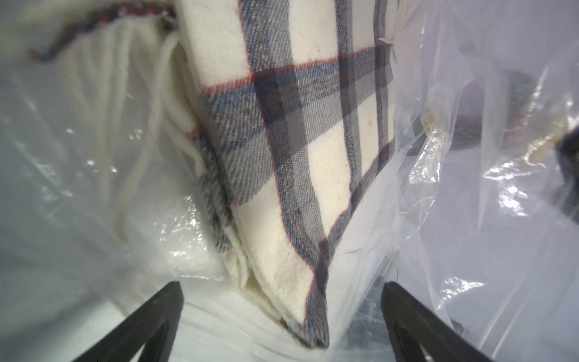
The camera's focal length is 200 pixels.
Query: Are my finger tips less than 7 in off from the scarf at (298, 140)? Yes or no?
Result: yes
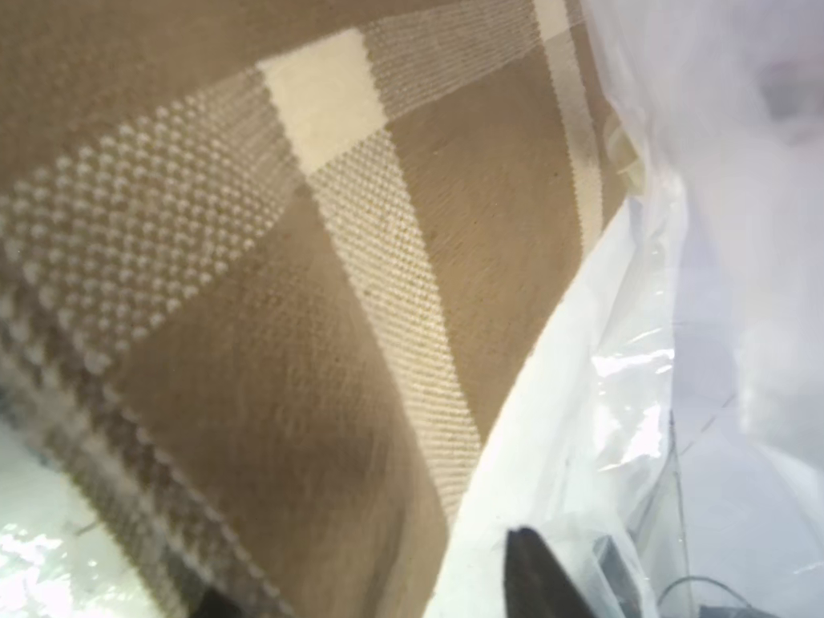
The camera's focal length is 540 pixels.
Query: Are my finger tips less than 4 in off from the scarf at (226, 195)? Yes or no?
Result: yes
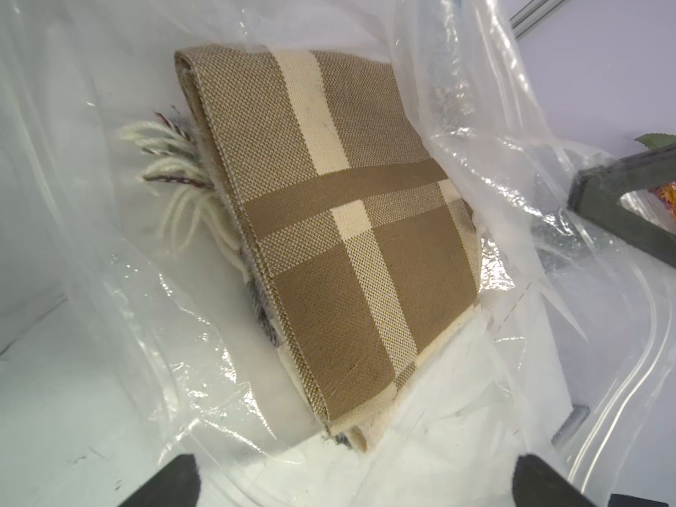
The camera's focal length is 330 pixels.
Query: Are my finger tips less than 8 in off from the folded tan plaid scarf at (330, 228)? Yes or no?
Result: yes
